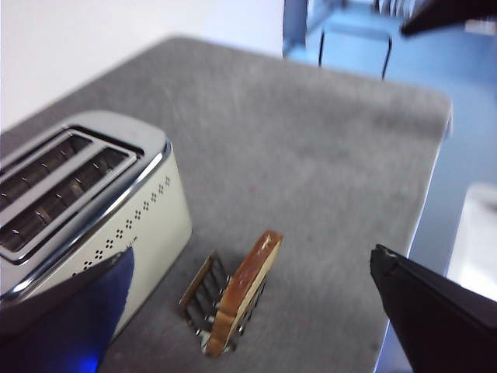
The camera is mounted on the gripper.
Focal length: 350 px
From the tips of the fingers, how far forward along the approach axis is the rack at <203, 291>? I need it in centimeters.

26.6 cm

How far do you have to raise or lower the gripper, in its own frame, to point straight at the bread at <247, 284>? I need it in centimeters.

Down: 11.5 cm

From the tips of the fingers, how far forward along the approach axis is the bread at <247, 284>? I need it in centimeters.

14.3 cm

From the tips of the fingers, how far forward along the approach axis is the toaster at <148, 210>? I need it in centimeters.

23.1 cm

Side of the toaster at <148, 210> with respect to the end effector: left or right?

Left

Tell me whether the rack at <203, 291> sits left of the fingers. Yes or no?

Yes

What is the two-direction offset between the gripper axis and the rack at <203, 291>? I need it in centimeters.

Left: 6.5 cm / down: 21.6 cm

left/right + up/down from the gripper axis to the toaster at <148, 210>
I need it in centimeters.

Left: 11.3 cm / down: 8.5 cm

